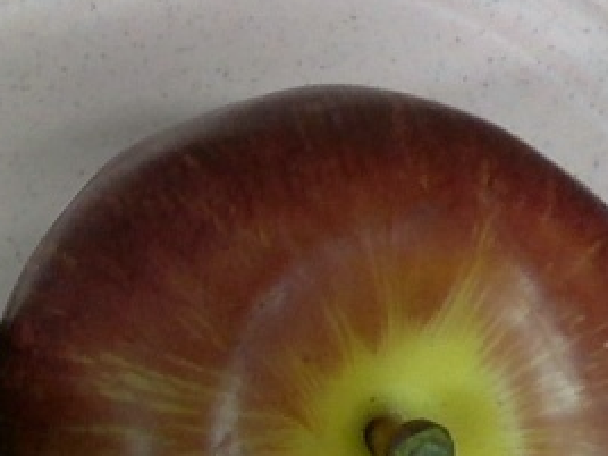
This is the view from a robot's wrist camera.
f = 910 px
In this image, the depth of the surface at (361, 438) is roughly 8 cm.
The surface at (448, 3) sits 17 cm from the camera.
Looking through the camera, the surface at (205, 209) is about 8 cm away.
